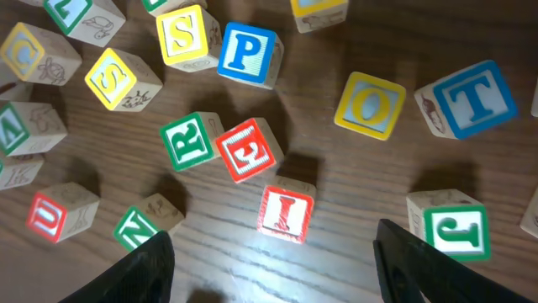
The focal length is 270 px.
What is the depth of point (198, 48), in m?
0.161
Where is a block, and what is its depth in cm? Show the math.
Position in the image: (123, 82)
Opposite edges: (102, 102), (143, 61)
Size in pixels = √((143 - 102)² + (102 - 61)²) = 58 px
True size ≈ 4.0 cm
Distance from the camera = focal length × true size / size in pixels = 270 × 4.0 / 58 = 18.6 cm
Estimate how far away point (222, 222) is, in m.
0.202
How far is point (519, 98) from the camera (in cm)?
15.5
